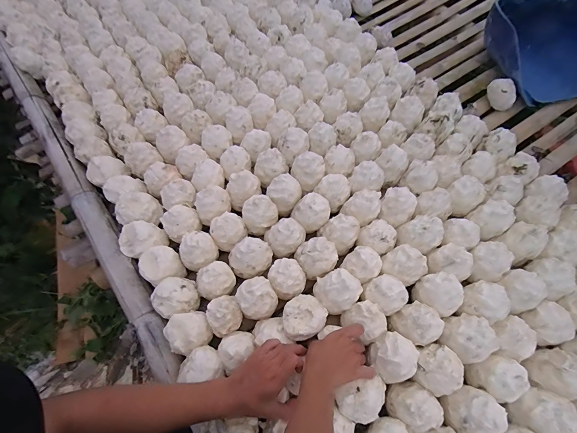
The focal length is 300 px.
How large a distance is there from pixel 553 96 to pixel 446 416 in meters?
0.967

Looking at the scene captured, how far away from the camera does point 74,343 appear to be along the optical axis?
1335 mm

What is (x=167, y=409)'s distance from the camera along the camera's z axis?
41.8 cm

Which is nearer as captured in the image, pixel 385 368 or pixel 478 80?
pixel 385 368

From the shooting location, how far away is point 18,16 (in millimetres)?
1068

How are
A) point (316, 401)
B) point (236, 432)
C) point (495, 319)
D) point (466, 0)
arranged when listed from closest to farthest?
point (316, 401)
point (236, 432)
point (495, 319)
point (466, 0)

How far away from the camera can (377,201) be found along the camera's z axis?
697 millimetres

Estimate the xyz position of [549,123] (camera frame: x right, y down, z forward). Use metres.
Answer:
(0.760, -0.271, 0.862)

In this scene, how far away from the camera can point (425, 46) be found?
1.023 meters

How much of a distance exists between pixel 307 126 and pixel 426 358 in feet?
2.068

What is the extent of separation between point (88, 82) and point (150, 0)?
0.423 metres

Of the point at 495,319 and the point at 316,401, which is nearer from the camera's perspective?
the point at 316,401

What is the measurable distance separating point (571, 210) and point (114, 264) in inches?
41.76

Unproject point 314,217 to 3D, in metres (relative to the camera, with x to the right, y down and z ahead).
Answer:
(0.059, 0.001, 0.687)

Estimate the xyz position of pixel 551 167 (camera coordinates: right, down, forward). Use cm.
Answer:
(71.0, -13.3, 80.0)

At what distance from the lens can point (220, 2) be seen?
1054mm

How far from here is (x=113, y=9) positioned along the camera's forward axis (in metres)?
1.067

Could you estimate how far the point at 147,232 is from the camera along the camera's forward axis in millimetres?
685

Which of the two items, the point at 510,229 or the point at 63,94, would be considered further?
the point at 63,94

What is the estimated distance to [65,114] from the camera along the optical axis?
855 millimetres

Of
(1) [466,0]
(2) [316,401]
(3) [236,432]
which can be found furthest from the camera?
(1) [466,0]

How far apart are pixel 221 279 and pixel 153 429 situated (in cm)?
28.8

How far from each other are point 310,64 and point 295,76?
2.62 inches
